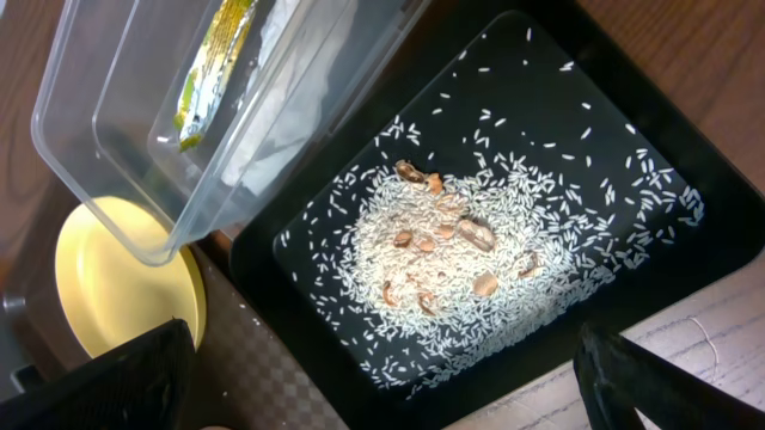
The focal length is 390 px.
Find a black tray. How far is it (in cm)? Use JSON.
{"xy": [723, 244], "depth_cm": 20.0}
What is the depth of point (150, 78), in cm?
27.9
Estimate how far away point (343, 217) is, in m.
0.287
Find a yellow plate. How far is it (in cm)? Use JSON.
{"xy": [123, 296], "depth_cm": 38.0}
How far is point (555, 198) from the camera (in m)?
0.234
